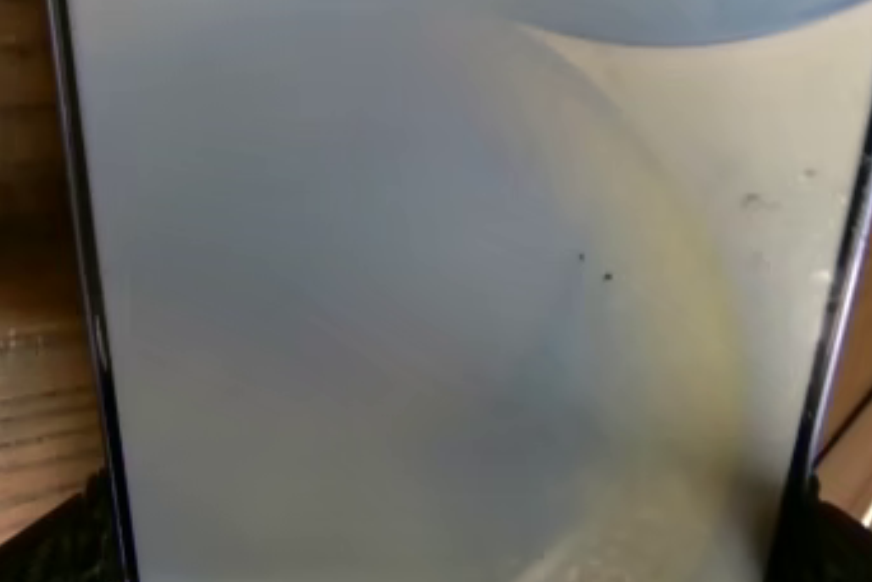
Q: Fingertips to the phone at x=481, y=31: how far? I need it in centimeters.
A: approx. 5.8 centimeters
